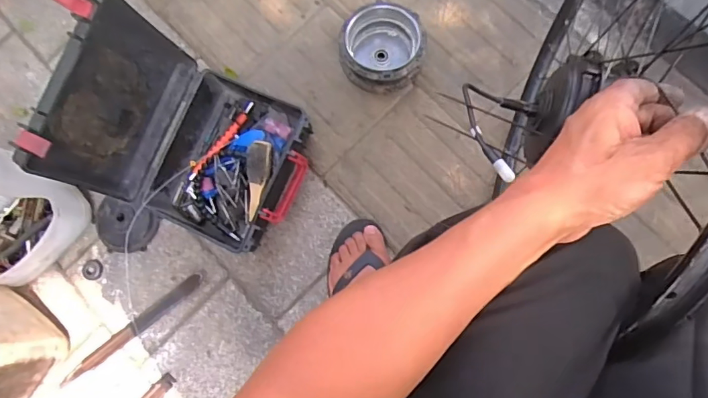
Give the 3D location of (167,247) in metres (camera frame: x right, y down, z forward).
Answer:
(-0.368, 0.097, 0.898)

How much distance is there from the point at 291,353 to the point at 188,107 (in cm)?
65.7

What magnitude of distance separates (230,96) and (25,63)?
47.2cm

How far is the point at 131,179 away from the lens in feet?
2.73

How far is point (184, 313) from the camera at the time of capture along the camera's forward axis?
86.4 centimetres

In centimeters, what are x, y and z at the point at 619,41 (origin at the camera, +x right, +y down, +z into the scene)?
(47.8, -28.1, 87.2)

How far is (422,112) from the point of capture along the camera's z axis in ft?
2.86

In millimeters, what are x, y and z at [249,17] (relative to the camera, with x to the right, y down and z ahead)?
(-210, -358, 942)

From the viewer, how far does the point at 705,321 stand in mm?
341

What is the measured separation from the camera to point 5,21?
1007 mm

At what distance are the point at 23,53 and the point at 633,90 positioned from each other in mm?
1161

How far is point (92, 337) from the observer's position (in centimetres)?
88.4

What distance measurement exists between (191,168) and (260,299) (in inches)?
11.29

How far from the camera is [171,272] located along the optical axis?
0.89 meters

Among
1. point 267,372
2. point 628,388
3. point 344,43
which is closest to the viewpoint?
point 267,372

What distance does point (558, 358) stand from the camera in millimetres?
360

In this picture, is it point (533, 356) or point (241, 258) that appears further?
point (241, 258)

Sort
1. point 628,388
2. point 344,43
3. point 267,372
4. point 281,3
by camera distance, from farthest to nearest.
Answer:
point 281,3 → point 344,43 → point 628,388 → point 267,372

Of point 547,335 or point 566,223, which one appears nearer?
point 566,223

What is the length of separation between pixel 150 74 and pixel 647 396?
801mm

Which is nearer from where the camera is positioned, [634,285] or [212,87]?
[634,285]

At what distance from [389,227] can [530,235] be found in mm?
527

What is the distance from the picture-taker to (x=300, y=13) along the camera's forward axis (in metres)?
0.94
